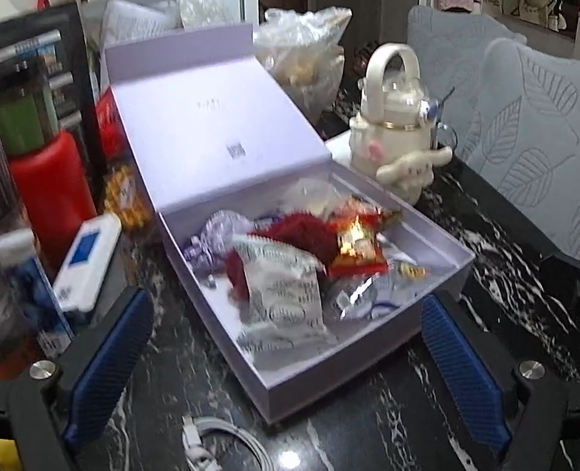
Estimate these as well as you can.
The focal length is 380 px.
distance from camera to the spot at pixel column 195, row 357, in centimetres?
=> 30.7 cm
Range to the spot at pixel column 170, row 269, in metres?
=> 0.388 m
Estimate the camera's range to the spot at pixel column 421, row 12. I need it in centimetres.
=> 91.8 cm
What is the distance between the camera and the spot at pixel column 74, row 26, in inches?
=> 13.3 in
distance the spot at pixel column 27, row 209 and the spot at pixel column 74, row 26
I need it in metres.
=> 0.230 m
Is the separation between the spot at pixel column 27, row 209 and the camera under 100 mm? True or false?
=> false
